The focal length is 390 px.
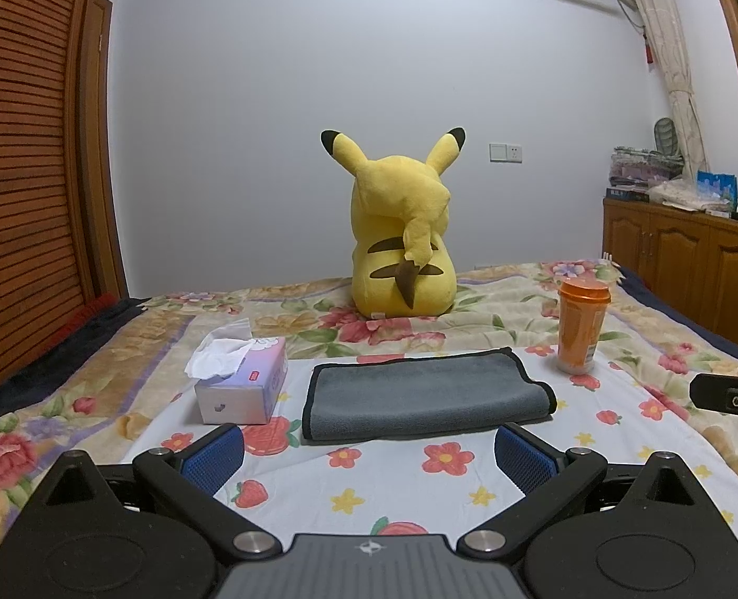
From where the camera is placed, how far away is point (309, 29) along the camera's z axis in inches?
59.90

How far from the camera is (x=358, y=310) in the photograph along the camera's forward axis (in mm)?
922

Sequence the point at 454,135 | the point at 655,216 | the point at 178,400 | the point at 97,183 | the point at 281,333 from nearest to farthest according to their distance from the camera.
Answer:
the point at 178,400
the point at 281,333
the point at 454,135
the point at 655,216
the point at 97,183

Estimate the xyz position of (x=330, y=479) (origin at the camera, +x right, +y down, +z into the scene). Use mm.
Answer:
(-38, 175, 352)

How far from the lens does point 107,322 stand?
0.768 m

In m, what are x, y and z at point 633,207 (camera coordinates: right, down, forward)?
(1.273, -0.480, 1.550)

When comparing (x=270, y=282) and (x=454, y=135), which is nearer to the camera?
(x=454, y=135)

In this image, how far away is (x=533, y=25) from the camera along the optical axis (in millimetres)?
1533

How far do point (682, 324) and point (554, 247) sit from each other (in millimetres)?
1248

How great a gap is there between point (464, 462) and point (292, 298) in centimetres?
74.9

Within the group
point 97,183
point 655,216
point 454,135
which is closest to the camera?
point 454,135

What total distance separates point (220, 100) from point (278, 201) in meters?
0.596

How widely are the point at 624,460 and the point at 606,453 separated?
23 millimetres

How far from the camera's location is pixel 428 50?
1.582 metres

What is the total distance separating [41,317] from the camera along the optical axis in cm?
61.8

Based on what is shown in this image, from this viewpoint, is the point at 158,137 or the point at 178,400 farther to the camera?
the point at 158,137

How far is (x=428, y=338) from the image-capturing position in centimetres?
72.9

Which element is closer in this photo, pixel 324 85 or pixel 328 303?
pixel 328 303

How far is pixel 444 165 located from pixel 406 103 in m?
0.947

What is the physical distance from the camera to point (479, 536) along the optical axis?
0.057 metres

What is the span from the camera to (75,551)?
0.136ft

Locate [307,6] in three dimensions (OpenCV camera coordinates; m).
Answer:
(-0.294, -1.427, 1.480)

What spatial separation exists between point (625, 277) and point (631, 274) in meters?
0.060
